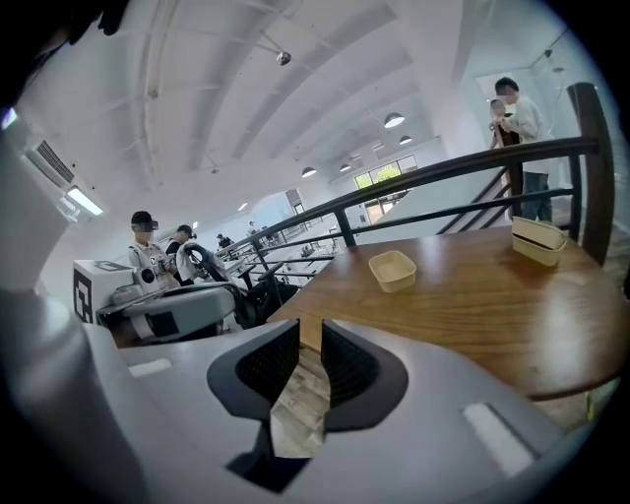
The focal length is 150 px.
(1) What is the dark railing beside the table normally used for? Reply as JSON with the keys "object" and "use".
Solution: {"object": "railing", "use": "stopping people from falling over an edge"}
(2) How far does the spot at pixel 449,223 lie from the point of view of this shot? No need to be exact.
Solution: Around 5 ft
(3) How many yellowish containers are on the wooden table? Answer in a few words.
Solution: Two containers
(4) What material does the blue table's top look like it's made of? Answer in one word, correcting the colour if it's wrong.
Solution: Brown
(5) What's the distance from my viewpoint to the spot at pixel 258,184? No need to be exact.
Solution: Around 15 ft
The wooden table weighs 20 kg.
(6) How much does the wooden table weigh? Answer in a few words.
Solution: 20 kg
